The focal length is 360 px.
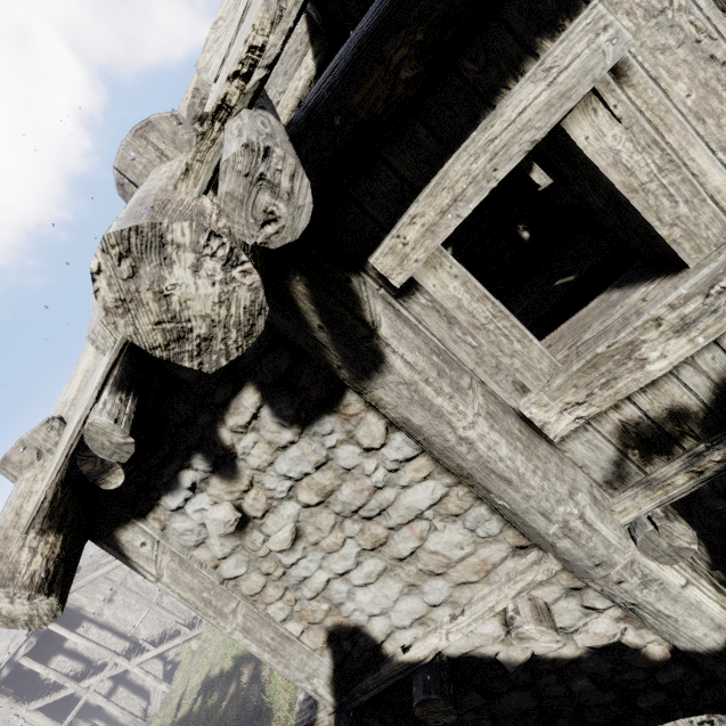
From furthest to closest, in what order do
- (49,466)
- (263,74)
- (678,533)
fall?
1. (49,466)
2. (678,533)
3. (263,74)

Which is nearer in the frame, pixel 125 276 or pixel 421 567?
pixel 125 276

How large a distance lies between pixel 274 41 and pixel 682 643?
3898 millimetres

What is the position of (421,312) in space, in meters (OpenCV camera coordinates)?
(0.33, -0.29, 2.10)

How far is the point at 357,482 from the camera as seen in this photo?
2456mm

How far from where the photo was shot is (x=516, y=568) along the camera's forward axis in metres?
2.45

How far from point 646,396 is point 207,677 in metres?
27.9

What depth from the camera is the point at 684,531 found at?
6.81 ft

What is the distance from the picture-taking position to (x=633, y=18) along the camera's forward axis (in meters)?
1.49

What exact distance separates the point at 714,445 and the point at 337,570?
2.54 metres

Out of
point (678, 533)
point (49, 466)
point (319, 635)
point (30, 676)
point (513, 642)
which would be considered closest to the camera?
point (678, 533)

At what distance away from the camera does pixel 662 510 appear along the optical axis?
7.10ft

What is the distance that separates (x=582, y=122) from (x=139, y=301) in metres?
1.97

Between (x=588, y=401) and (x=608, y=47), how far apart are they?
1612 mm

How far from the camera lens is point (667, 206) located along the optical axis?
1.68 metres

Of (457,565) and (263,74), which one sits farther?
(457,565)

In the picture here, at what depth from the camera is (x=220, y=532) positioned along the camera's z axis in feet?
8.79

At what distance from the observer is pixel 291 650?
3087 mm

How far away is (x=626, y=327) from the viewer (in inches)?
73.8

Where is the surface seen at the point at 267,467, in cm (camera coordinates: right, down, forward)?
(-67, 73, 254)

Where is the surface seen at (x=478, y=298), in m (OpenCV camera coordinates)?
(0.62, -0.35, 1.97)

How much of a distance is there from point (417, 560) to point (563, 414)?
145 centimetres

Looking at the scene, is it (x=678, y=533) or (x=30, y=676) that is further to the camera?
(x=30, y=676)
